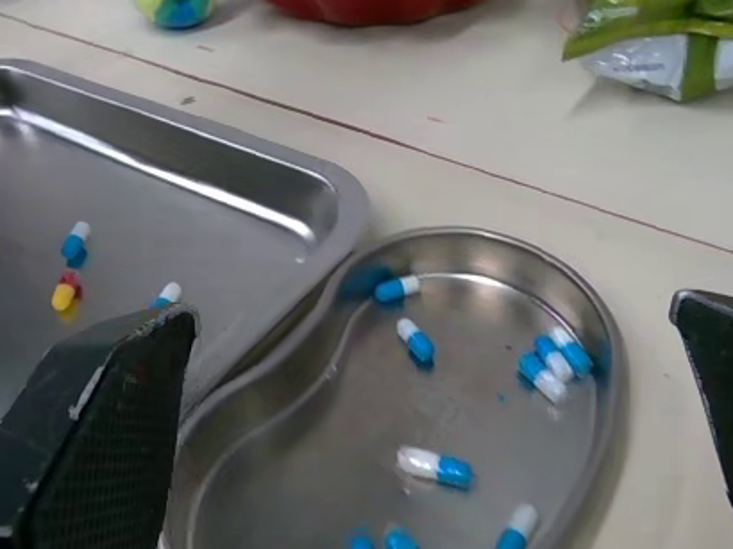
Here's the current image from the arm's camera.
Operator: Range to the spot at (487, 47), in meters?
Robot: Approximately 0.457 m.
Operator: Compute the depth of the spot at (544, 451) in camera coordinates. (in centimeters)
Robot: Depth: 22.5 cm.
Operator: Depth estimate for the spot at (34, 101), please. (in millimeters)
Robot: 419 mm from the camera.
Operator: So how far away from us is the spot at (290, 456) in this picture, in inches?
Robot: Depth: 9.0 in.
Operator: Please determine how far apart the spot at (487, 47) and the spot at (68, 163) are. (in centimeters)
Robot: ~26.8 cm
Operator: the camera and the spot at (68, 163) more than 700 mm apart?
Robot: Nope.
